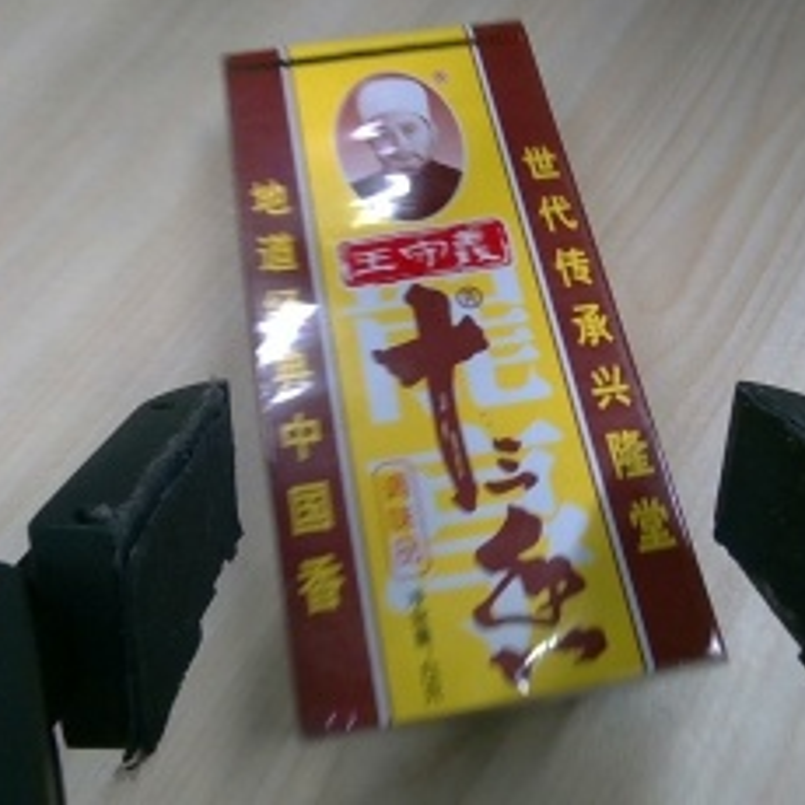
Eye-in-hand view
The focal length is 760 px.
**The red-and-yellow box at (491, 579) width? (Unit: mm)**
57 mm

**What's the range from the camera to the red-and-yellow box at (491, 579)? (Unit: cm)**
11 cm

